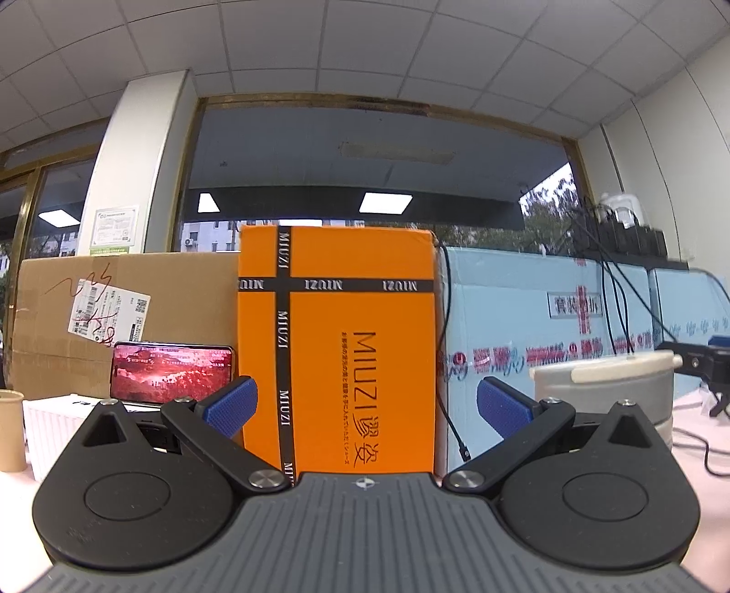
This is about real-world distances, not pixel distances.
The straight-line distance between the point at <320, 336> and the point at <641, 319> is 57cm.
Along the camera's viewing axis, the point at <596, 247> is 50cm out.
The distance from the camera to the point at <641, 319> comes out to 48cm.
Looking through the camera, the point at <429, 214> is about 397cm away.
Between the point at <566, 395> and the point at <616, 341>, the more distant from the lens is the point at <616, 341>.
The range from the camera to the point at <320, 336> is 33cm.
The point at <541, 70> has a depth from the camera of 176cm.
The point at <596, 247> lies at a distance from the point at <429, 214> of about 361cm.
